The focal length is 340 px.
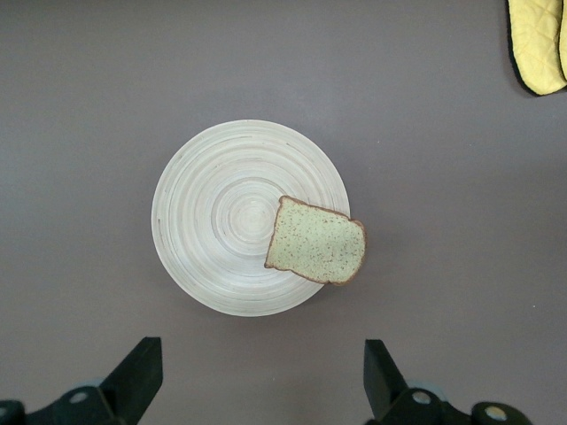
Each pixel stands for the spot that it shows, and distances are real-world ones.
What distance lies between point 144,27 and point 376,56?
35.0cm

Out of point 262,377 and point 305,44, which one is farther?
point 262,377

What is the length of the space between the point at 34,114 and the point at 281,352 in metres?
0.544

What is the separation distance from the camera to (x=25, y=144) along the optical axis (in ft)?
1.734

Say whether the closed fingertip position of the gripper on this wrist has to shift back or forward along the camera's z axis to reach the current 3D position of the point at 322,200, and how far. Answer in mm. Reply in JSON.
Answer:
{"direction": "forward", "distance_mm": 357}

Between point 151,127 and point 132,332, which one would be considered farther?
point 132,332

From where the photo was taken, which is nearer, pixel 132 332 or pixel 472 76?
pixel 472 76

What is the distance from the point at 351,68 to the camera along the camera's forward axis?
0.519m

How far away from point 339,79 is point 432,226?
273 millimetres

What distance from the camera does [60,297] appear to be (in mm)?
559

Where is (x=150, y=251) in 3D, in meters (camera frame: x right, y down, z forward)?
(-0.220, 0.056, 0.555)

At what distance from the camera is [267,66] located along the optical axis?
0.519 metres

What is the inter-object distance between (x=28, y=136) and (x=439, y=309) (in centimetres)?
71.1

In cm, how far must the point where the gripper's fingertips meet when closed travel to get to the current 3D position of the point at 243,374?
46.8

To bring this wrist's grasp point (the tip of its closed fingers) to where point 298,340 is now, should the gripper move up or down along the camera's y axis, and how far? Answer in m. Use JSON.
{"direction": "down", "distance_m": 0.145}

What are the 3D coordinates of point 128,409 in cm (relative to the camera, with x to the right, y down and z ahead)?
(-5.6, 6.8, 12.0)

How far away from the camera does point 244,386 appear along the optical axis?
582mm

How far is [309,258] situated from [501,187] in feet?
1.067

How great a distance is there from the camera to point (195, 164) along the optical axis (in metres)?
0.515

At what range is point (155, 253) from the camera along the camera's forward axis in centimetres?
55.6

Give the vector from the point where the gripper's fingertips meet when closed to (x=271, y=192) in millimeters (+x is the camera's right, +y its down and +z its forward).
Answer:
(-13, -99, 373)

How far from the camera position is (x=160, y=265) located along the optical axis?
55.8 centimetres

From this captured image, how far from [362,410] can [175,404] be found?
321mm

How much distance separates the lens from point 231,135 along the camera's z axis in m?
0.507

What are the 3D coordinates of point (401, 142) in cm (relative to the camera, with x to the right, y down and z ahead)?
(18.0, -11.6, 53.3)
